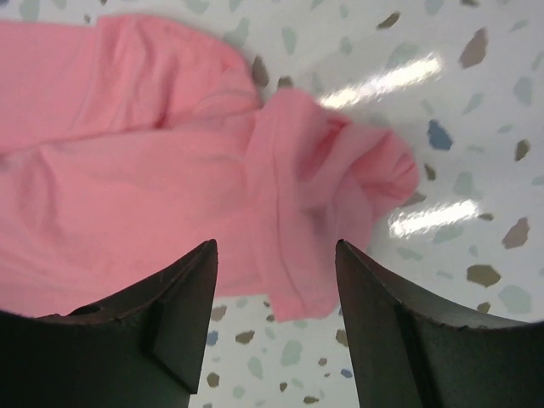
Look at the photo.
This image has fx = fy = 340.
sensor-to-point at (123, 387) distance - 6 cm.
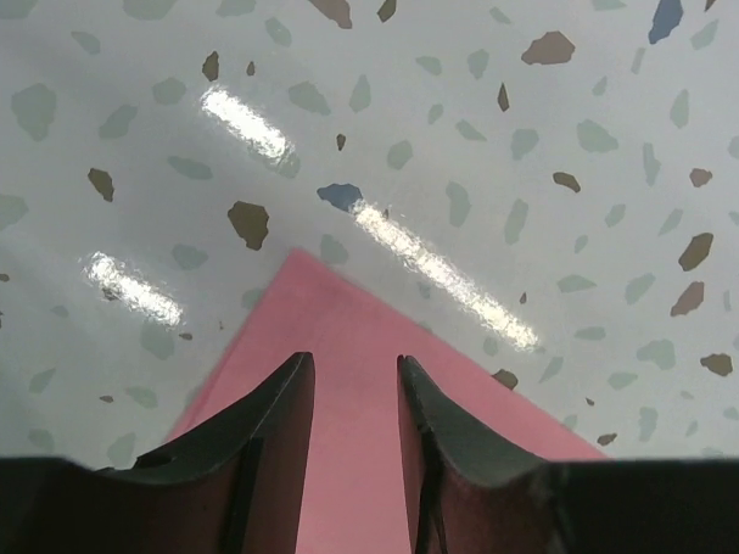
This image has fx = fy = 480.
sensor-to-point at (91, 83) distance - 17 cm.
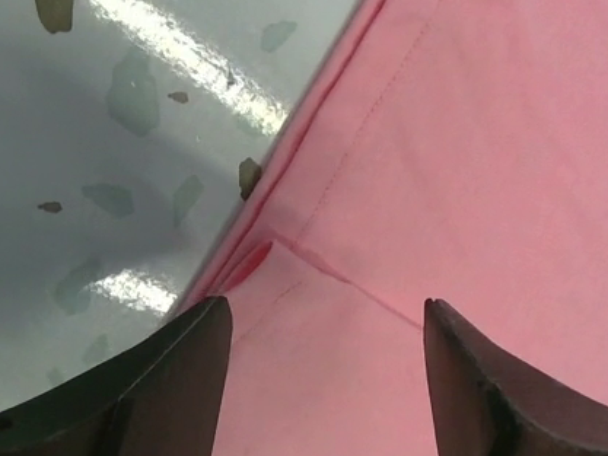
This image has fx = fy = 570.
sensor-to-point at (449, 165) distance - 20 cm.
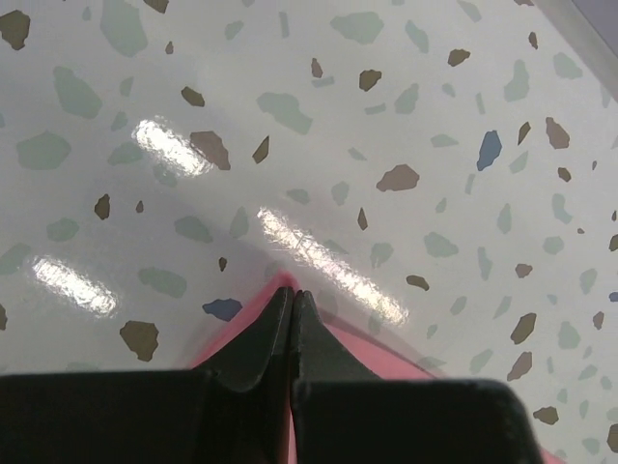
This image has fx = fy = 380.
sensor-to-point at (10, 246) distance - 15 cm.
